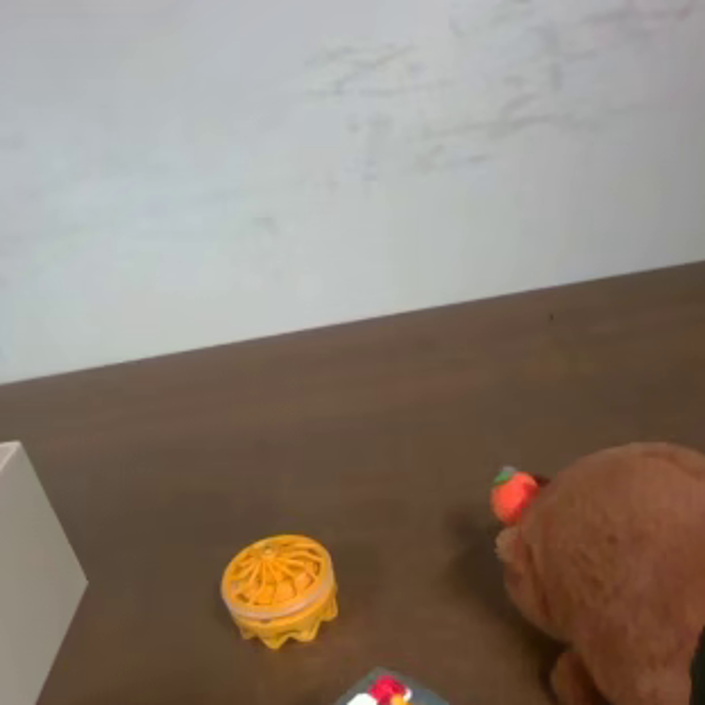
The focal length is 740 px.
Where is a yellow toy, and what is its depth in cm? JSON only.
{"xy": [282, 592], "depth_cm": 32.2}
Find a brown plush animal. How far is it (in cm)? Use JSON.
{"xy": [653, 547], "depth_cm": 23.1}
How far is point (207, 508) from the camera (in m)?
0.435
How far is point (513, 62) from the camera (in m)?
0.524
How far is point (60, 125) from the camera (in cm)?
56.1
